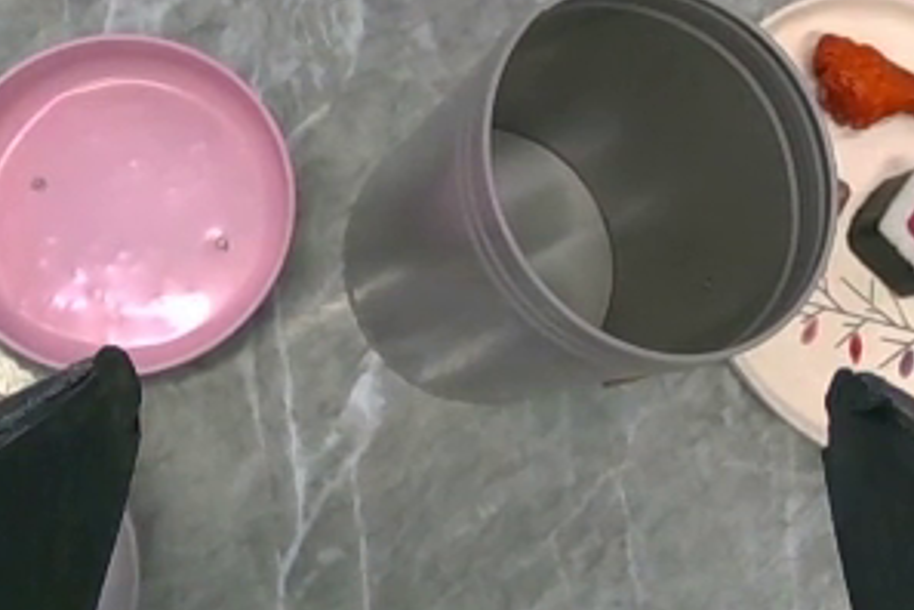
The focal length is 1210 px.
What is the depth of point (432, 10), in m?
0.472
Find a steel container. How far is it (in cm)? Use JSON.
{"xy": [607, 226], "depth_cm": 47.0}
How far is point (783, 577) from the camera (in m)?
0.481
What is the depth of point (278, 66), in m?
0.445
